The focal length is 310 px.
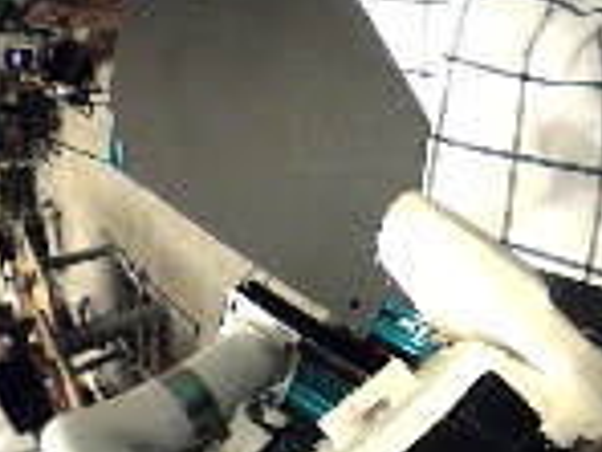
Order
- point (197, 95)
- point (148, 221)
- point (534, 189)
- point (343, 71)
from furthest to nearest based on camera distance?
point (148, 221), point (197, 95), point (343, 71), point (534, 189)

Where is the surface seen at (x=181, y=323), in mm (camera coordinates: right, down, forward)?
(-730, 625, 1846)

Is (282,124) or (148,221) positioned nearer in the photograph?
(282,124)

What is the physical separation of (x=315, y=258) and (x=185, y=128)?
0.781 feet

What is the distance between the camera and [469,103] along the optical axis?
185mm

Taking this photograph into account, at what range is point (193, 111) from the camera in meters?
0.359

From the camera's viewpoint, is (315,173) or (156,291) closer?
(315,173)

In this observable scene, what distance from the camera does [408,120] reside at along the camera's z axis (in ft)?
0.734

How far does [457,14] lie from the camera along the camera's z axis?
17.3cm

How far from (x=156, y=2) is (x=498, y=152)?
498 mm

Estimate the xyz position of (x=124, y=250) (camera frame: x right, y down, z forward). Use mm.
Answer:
(-1310, 218, 2137)

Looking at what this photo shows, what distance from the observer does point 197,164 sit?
372 mm

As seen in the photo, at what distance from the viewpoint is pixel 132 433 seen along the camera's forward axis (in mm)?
280

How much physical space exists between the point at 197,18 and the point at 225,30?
65mm

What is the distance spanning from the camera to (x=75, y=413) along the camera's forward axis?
0.884 ft

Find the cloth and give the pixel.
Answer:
[591,59]

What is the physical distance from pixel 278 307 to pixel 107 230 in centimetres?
234.9

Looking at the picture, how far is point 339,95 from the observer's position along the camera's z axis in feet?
0.825
